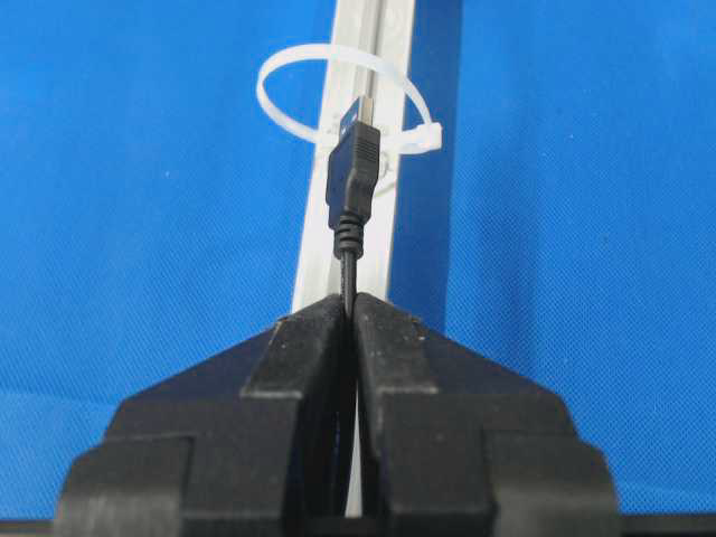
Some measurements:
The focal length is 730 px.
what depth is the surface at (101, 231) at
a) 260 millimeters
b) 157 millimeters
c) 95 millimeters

a)

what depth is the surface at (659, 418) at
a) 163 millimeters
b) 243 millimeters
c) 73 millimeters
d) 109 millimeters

b)

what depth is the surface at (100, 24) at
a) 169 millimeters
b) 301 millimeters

b)

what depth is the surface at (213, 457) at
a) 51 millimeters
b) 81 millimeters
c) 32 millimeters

b)

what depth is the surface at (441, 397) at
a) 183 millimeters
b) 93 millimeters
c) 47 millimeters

b)

